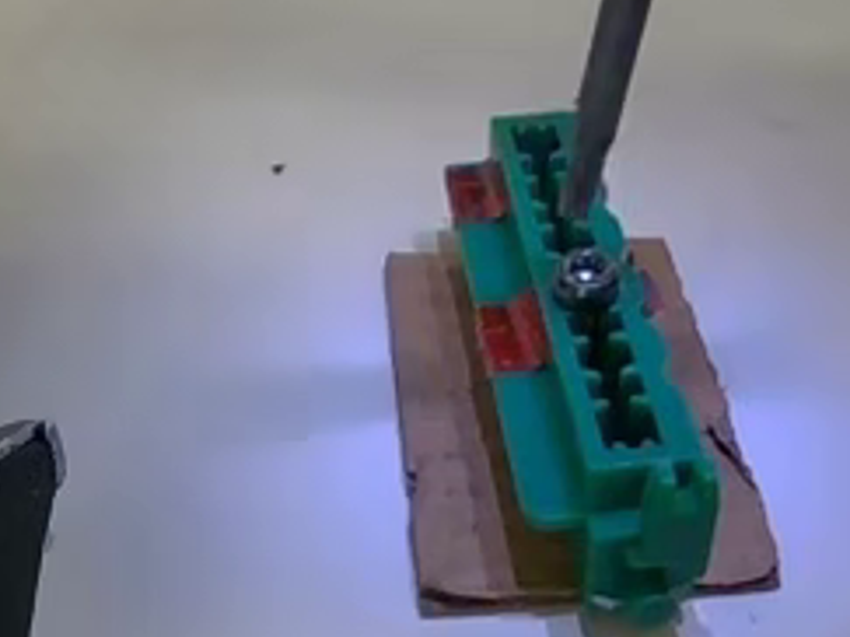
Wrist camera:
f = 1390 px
the small green toothed block est. width ... 13 millimeters
the brown card range from camera ... 106 millimeters
the small green toothed block z-depth ... 95 millimeters
Distance (the small green toothed block at pixel column 610, row 456, the brown card at pixel column 477, row 558) ... 16 millimeters
